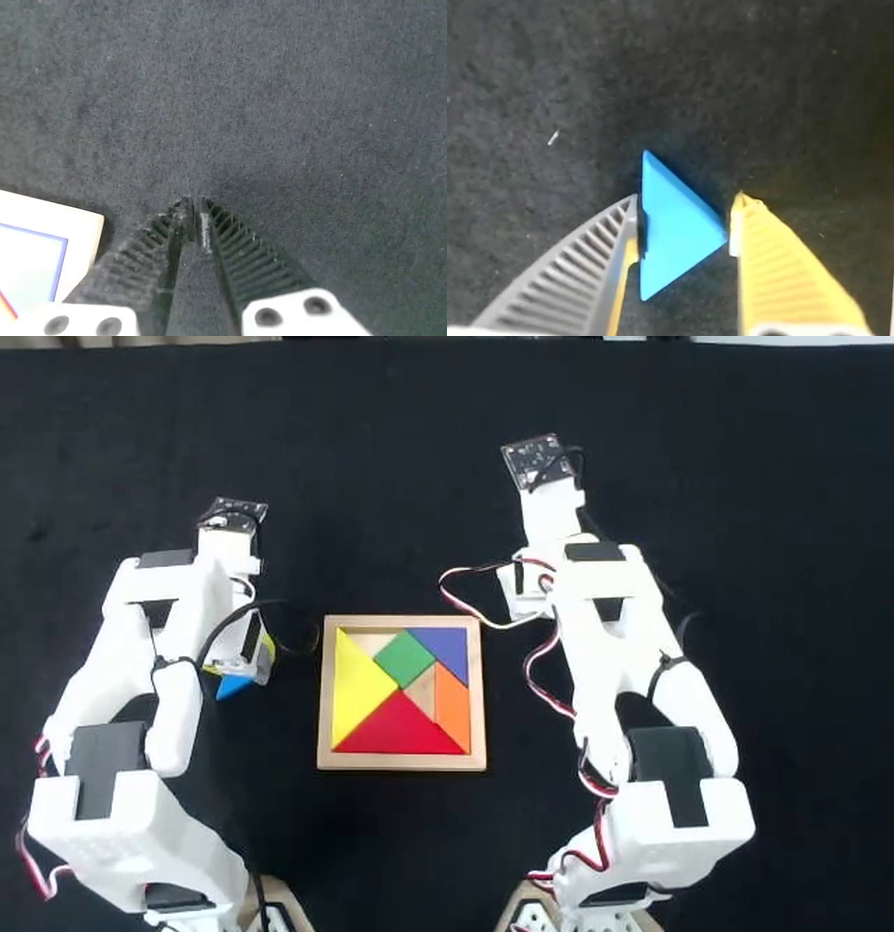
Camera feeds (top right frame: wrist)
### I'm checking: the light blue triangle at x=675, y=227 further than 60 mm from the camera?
Yes.

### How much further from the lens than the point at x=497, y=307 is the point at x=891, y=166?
The extra depth of the point at x=891, y=166 over the point at x=497, y=307 is 24 mm.

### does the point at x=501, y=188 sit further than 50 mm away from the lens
Yes.

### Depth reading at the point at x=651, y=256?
From the viewpoint of this photo, the point at x=651, y=256 is 114 mm away.

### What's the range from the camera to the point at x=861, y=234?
From the lens, the point at x=861, y=234 is about 117 mm away.

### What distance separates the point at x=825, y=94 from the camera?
Looking through the camera, the point at x=825, y=94 is about 97 mm away.

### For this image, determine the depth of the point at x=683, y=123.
The camera depth at the point at x=683, y=123 is 101 mm.

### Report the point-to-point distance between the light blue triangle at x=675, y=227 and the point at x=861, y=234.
The Euclidean distance from the light blue triangle at x=675, y=227 to the point at x=861, y=234 measures 52 mm.

